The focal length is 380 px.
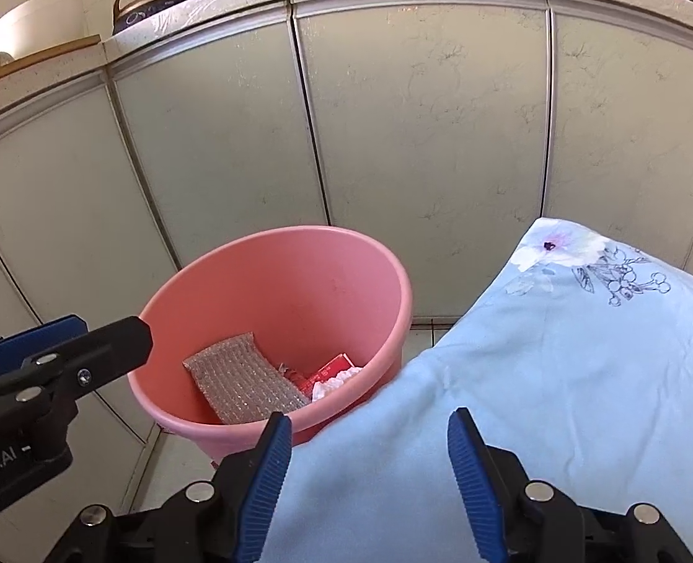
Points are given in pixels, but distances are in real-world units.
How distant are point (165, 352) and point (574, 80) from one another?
0.672 m

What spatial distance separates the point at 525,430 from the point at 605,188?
0.605 m

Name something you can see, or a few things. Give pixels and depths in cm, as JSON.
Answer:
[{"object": "blue floral cloth", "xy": [584, 407], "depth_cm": 17.7}]

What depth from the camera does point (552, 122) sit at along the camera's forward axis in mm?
527

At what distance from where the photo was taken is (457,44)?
0.486 m

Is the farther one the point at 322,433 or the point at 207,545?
the point at 322,433

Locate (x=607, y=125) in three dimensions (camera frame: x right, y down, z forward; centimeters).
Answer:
(43.7, -28.1, 50.1)

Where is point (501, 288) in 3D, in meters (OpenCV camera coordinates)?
(0.113, 0.004, 0.264)

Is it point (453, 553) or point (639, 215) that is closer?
point (453, 553)

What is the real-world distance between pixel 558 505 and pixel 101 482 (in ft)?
2.416

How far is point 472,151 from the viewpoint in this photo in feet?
1.938

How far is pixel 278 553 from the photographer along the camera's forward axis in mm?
142

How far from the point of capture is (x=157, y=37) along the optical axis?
0.507 meters

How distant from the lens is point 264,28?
0.506 meters

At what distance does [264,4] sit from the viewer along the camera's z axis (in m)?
0.477

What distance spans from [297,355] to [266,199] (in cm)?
38.0

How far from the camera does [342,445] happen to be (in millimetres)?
182

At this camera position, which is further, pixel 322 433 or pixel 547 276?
pixel 547 276
